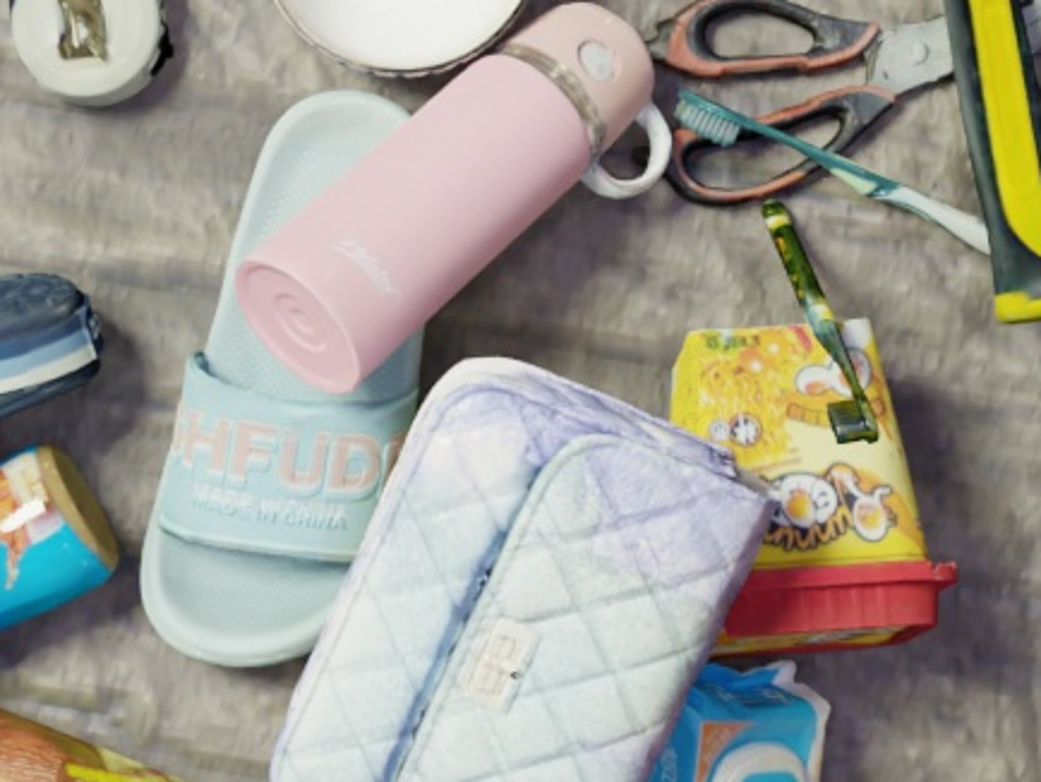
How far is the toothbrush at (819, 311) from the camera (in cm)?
87.0
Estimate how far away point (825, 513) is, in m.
0.837
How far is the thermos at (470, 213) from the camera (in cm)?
88.5
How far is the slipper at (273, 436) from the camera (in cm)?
90.7
